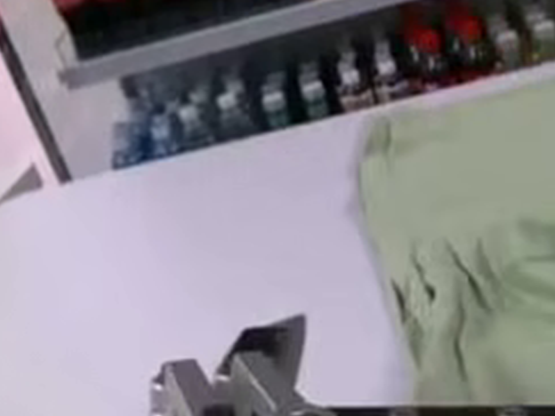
depth of point x=457, y=197 - 0.38 meters
point x=206, y=104 observed depth - 1.43 meters
camera depth of point x=250, y=202 - 0.45 meters
estimated depth of point x=300, y=92 - 1.46 meters
sensor-to-point x=352, y=101 distance - 1.35 meters
point x=451, y=129-point x=10, y=60 closer to camera - Point x=451, y=129
